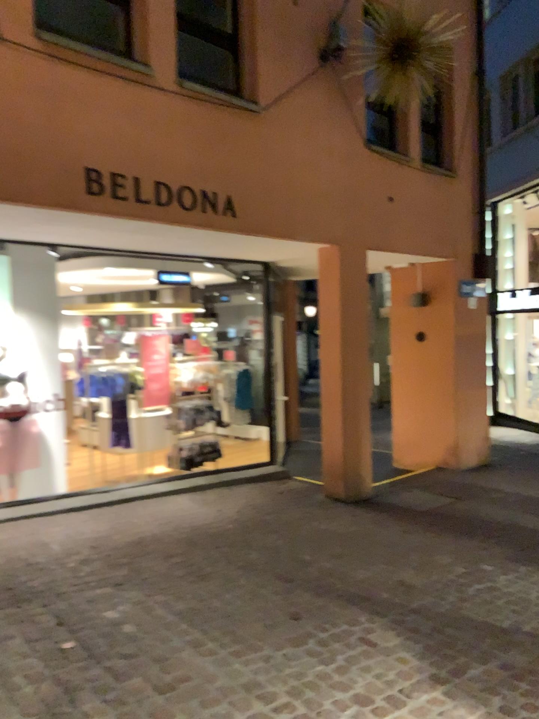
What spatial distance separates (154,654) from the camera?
2873 mm

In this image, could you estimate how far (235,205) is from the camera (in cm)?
488

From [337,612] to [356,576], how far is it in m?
0.63

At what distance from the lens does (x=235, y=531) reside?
488 centimetres

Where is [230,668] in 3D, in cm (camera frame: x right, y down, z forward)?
(-18, 147, 279)

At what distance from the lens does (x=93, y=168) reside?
157 inches

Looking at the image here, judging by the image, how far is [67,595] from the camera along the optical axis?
3482 mm

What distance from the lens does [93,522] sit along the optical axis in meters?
4.91

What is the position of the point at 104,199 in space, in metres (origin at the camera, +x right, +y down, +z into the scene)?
(-1.11, -1.03, 4.08)

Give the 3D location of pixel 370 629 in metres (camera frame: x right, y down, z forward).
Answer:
(0.55, 1.50, 3.26)

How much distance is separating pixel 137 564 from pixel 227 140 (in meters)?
3.29

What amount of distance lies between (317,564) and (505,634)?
133 cm

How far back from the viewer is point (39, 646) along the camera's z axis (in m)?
2.90

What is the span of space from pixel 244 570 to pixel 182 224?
251 cm

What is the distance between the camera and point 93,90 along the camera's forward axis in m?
4.00

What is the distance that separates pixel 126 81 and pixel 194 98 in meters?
0.61

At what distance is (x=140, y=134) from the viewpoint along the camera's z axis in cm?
427
